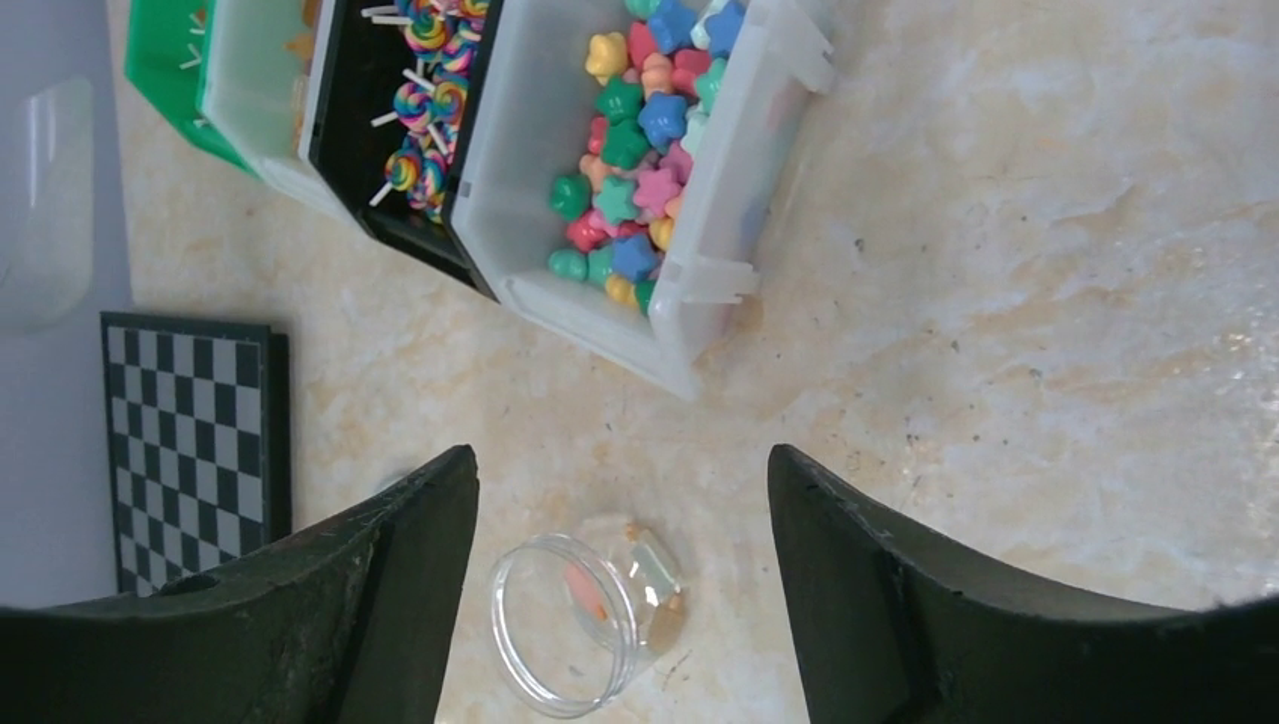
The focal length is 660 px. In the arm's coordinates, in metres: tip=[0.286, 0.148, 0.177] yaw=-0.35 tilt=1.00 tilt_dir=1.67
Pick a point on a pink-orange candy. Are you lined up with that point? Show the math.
Pink-orange candy: at (655, 79)
Spot straight below the gripper: (835, 412)
Gap right in the image ≈ -0.073 m
Gap up in the image ≈ 0.149 m
Image right, in the arm's axes = (cos(yaw), sin(yaw)) = (cos(-0.35), sin(-0.35)) = (0.939, -0.343)
Image up, in the arm's axes = (-sin(yaw), cos(yaw)) = (0.343, 0.939)
Move = gap right × image right + gap up × image up = -0.073 × (0.939, -0.343) + 0.149 × (0.343, 0.939) = (-0.017, 0.165) m
New position = tip + move = (0.286, 0.148) + (-0.017, 0.165) = (0.269, 0.313) m
Length of the move = √((-0.017)² + 0.165²) = 0.166 m
Lined up (within 0.02 m)? 0.166 ≥ 0.02, so no
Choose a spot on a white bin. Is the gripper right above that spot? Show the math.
White bin: at (534, 113)
Spot straight below the gripper: (835, 412)
Gap right in the image ≈ -0.118 m
Gap up in the image ≈ 0.133 m
Image right, in the arm's axes = (cos(yaw), sin(yaw)) = (cos(-0.35), sin(-0.35)) = (0.939, -0.343)
Image up, in the arm's axes = (-sin(yaw), cos(yaw)) = (0.343, 0.939)
Move = gap right × image right + gap up × image up = -0.118 × (0.939, -0.343) + 0.133 × (0.343, 0.939) = (-0.065, 0.165) m
New position = tip + move = (0.286, 0.148) + (-0.065, 0.165) = (0.221, 0.313) m
Length of the move = √((-0.065)² + 0.165²) = 0.177 m
Lined up (within 0.02 m)? 0.177 ≥ 0.02, so no
